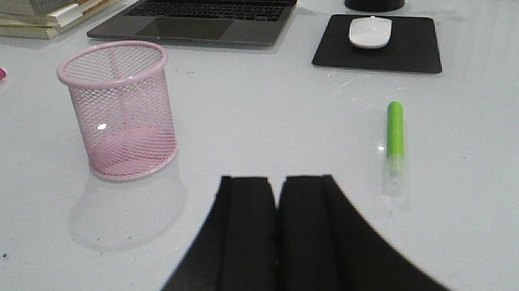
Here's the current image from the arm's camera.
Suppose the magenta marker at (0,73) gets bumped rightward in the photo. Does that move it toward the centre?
yes

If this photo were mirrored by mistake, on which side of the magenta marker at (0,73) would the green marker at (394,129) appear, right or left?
left

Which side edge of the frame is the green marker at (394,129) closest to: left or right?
right

